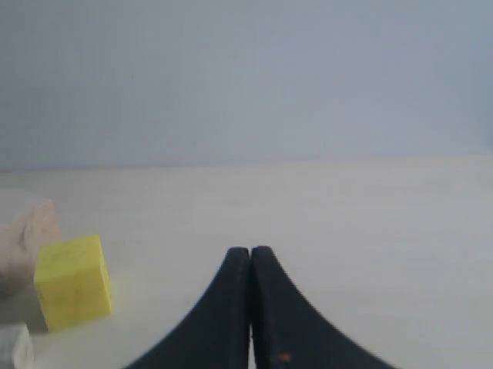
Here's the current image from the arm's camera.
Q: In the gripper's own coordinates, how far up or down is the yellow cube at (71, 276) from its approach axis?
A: Down: 14.9 cm
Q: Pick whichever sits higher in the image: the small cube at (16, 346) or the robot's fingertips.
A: The robot's fingertips
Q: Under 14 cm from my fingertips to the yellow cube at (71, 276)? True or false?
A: False
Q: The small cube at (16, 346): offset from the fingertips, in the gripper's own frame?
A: Left: 19.0 cm; down: 17.6 cm; forward: 14.8 cm
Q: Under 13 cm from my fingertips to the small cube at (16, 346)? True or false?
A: False
